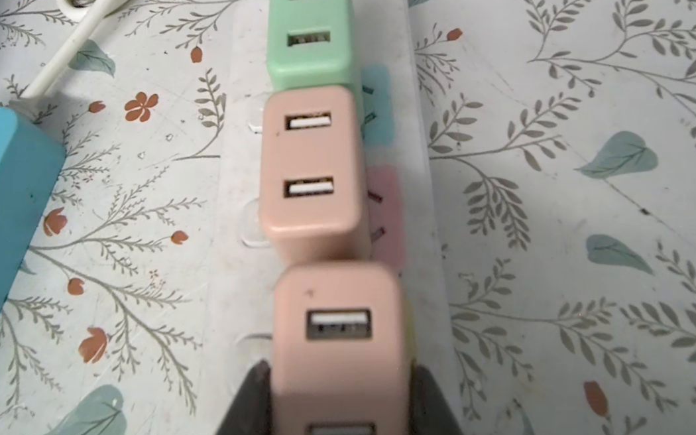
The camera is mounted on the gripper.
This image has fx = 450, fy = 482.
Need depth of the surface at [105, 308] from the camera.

Approximately 7.3 inches.

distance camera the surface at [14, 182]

Approximately 7.2 inches.

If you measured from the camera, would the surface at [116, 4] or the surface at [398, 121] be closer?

The surface at [398, 121].

